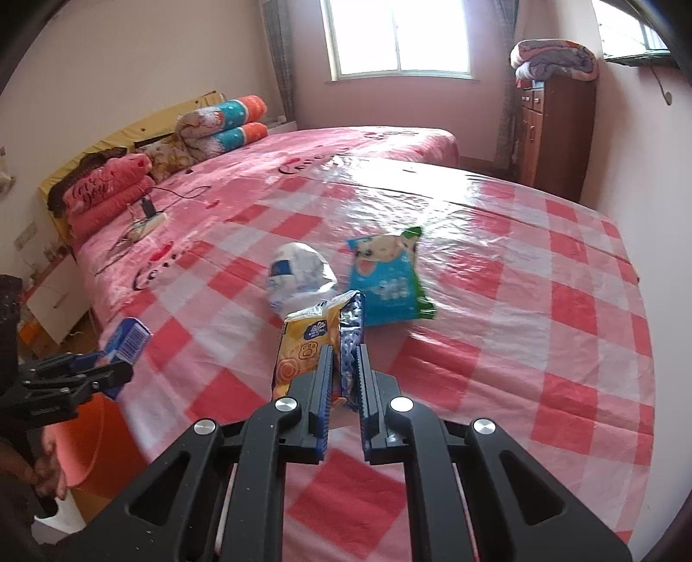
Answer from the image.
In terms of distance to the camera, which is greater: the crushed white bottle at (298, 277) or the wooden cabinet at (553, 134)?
the wooden cabinet
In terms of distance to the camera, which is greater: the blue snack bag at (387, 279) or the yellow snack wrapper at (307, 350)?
the blue snack bag
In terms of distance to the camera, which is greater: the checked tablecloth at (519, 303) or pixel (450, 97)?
pixel (450, 97)
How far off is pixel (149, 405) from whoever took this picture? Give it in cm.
approx. 17.1 centimeters
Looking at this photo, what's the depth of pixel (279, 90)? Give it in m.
approx. 2.333 meters
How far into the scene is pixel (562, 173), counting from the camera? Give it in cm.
approx. 97.9 centimeters
